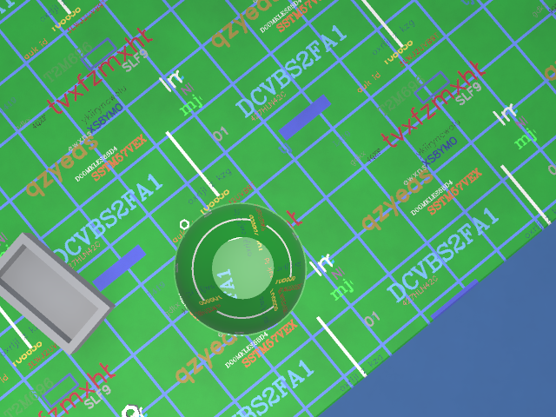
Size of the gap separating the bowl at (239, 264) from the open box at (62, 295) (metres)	0.08 m
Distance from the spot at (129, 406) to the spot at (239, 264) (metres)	0.18 m
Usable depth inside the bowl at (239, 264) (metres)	0.06 m
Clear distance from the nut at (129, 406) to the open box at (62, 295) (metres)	0.08 m
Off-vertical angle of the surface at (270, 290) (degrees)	37°
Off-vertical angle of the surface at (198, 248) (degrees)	30°
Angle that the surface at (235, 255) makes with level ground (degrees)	0°
